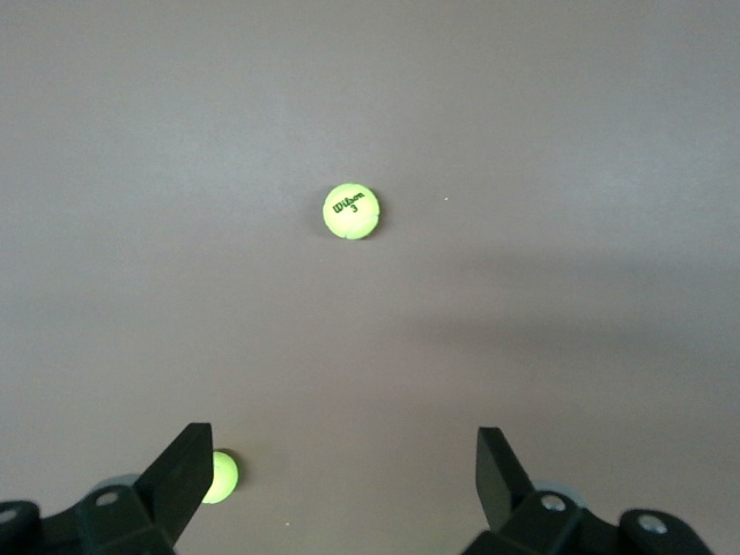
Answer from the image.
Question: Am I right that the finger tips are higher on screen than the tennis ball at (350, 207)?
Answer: No.

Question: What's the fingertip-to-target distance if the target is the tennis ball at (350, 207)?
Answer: That's about 15.5 in.

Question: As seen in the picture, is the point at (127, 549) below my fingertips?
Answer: Yes.

